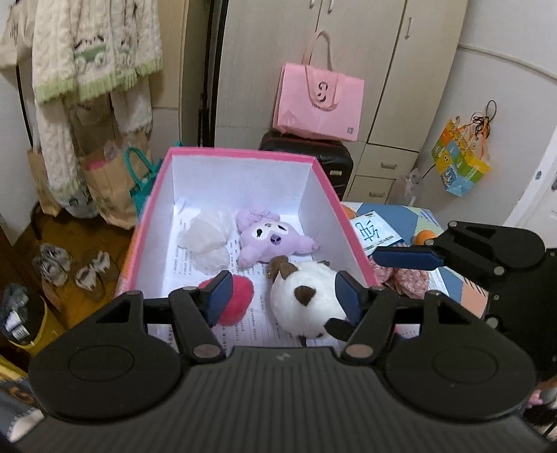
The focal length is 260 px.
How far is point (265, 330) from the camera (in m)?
0.263
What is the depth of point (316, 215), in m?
0.345
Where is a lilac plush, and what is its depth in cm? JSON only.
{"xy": [265, 239], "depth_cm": 32.1}
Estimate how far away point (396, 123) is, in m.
1.088
